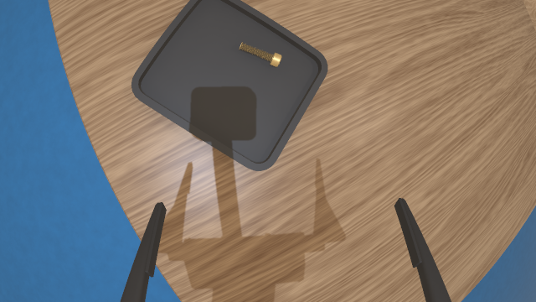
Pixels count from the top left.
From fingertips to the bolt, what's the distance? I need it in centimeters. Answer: 17.1 cm
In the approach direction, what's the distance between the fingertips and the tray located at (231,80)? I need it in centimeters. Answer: 15.7 cm
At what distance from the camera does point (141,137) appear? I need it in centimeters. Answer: 23.2 cm
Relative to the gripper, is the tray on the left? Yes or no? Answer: yes
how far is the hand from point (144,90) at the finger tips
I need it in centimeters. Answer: 18.4 cm
